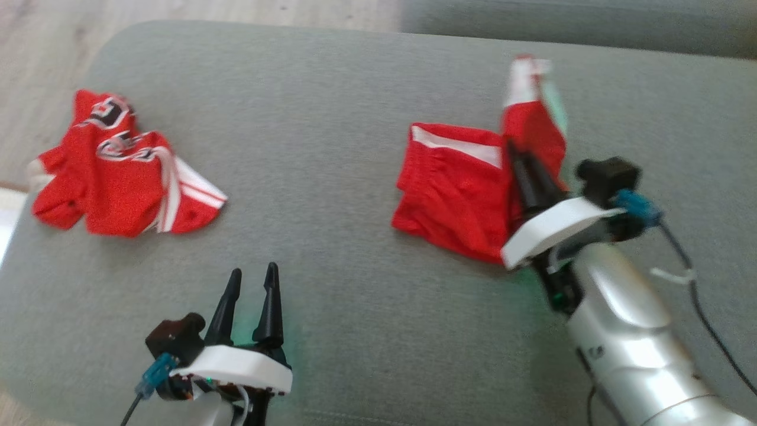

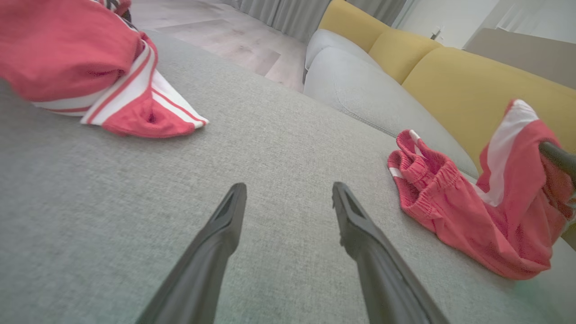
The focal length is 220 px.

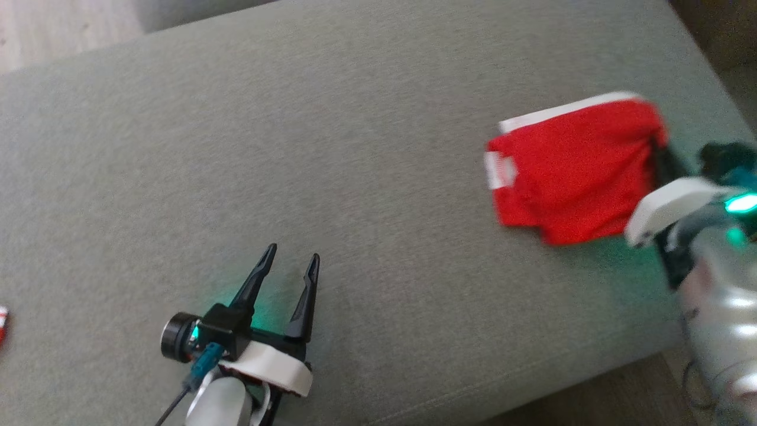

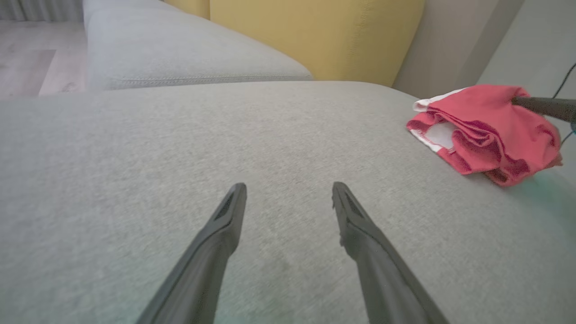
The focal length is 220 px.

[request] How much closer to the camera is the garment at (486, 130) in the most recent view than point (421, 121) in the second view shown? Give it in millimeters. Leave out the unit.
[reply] 493
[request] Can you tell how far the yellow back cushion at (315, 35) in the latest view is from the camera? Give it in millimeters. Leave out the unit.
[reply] 683
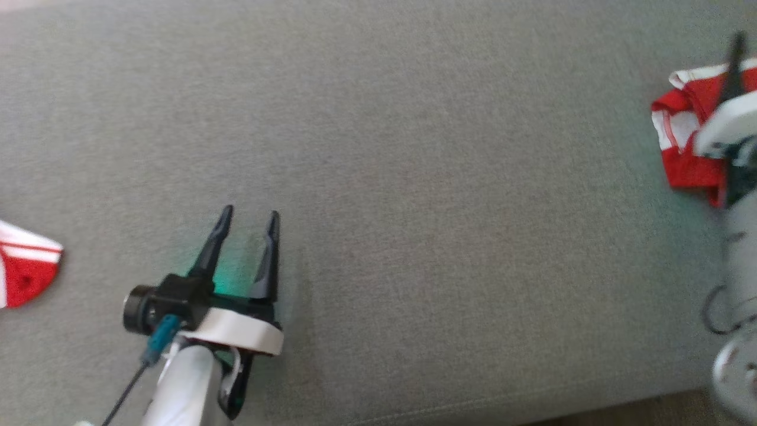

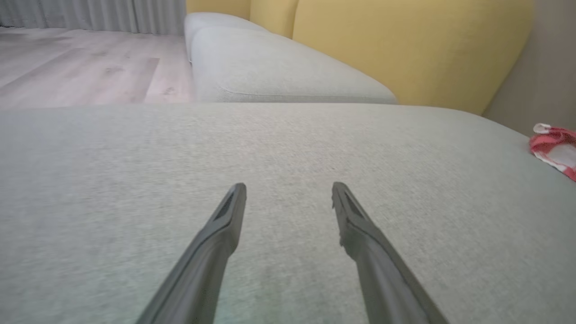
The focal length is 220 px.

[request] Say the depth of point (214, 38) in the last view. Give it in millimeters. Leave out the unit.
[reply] 872
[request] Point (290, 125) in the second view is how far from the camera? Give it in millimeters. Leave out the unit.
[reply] 260
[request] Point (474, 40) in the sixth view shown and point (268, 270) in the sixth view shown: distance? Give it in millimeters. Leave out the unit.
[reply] 754
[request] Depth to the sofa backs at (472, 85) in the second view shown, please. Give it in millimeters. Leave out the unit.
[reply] 916
